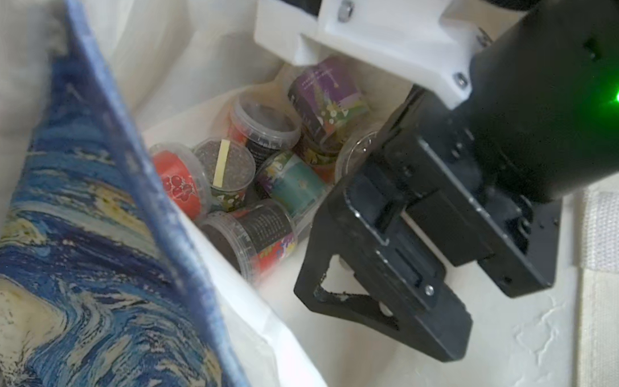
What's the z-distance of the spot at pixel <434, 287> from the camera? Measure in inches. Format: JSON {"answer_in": 5.3}
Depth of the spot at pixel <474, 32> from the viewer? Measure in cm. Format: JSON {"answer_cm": 14.6}
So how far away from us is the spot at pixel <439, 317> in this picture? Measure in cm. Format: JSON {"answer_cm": 13.3}
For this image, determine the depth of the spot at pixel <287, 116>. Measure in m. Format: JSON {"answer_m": 0.353}
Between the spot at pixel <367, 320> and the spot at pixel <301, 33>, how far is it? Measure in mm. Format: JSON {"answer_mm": 109}
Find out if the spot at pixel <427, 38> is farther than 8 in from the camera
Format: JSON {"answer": false}
